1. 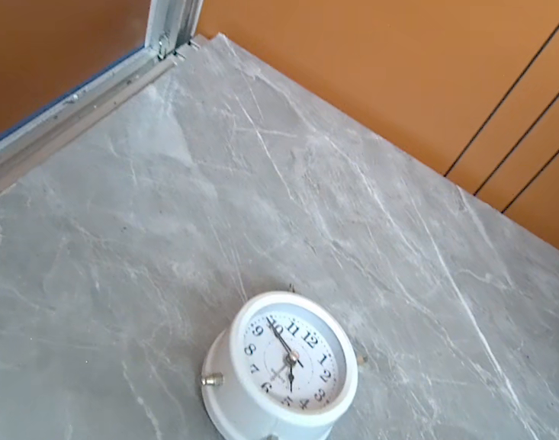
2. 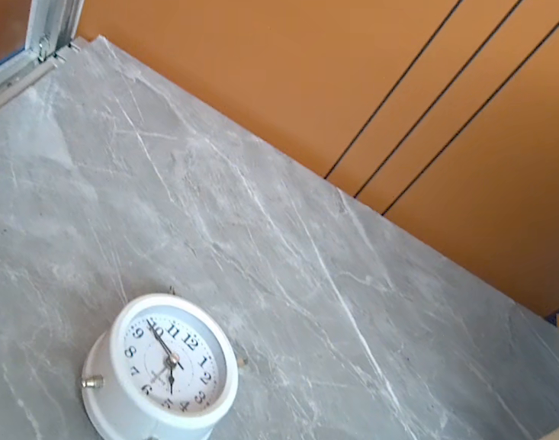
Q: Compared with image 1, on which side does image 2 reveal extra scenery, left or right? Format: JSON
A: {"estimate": "right"}
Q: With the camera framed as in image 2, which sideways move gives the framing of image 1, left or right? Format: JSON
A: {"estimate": "left"}
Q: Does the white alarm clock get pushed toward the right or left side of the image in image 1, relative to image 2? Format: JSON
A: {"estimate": "right"}
